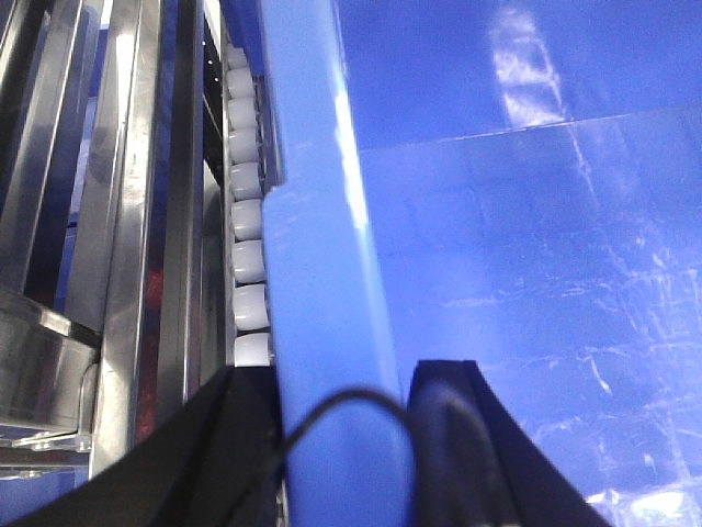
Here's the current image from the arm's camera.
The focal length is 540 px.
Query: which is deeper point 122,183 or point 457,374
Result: Point 122,183 is further.
